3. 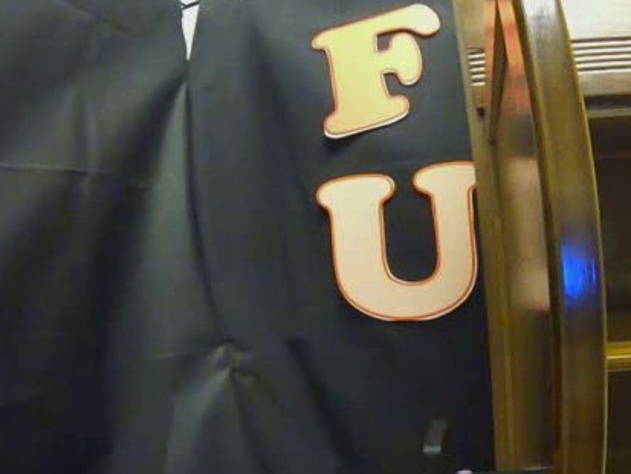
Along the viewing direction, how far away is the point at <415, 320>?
Around 89.1 centimetres

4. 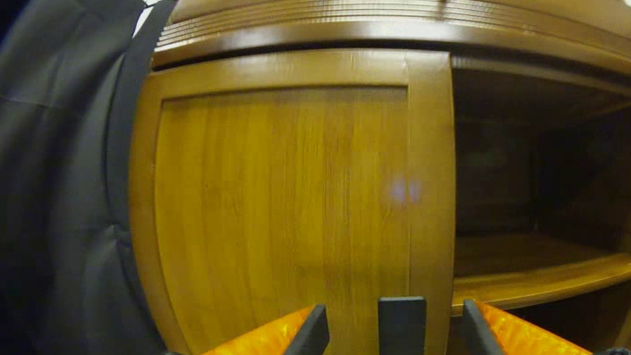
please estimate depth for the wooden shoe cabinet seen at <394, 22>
Around 18.9 centimetres

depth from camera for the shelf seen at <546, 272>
Around 20.9 centimetres

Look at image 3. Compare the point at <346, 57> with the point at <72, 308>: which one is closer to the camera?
The point at <72, 308>

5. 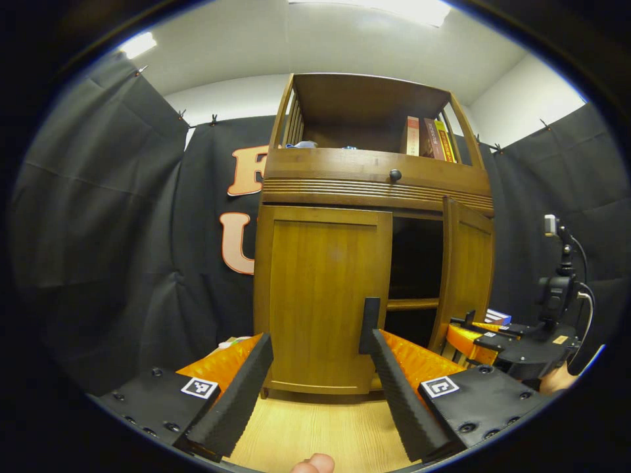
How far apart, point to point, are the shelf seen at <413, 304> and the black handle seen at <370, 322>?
Around 12.1 centimetres

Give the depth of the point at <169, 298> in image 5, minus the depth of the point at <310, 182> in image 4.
56.8 centimetres

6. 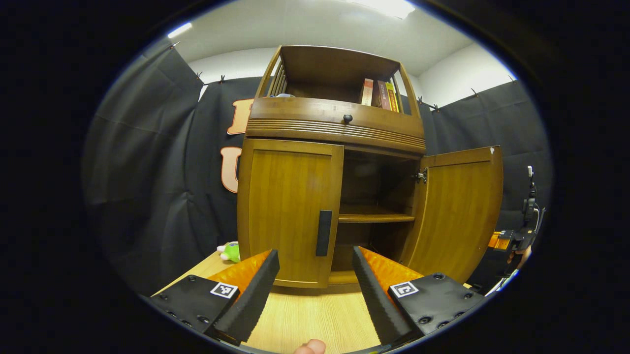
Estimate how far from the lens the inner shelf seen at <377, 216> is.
Around 44.8 centimetres

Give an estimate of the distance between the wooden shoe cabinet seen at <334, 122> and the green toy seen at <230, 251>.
Around 73.7 centimetres

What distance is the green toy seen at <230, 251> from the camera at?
Around 58.4 centimetres

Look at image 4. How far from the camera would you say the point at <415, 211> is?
Around 18.6 centimetres

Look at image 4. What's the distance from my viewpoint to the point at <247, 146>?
Around 20.9 centimetres

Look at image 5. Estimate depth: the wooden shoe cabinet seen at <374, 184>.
Around 41.9 centimetres

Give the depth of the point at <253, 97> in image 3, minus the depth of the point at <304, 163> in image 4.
84.9 centimetres

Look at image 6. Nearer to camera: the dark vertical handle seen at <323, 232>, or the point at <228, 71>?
The dark vertical handle seen at <323, 232>

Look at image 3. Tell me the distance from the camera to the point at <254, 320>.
Around 97.9 centimetres

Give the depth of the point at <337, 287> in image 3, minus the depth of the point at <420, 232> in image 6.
59.7 centimetres

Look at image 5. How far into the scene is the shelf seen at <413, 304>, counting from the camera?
Around 40.6 centimetres

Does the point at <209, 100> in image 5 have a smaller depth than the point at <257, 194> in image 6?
No

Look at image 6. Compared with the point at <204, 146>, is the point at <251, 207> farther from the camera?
No

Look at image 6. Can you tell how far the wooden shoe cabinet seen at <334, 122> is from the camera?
Around 41.0 centimetres

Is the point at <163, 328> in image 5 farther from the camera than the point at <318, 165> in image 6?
Yes

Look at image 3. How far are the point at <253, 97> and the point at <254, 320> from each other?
Around 54.6 centimetres

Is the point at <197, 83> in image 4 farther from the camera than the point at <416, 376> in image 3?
No

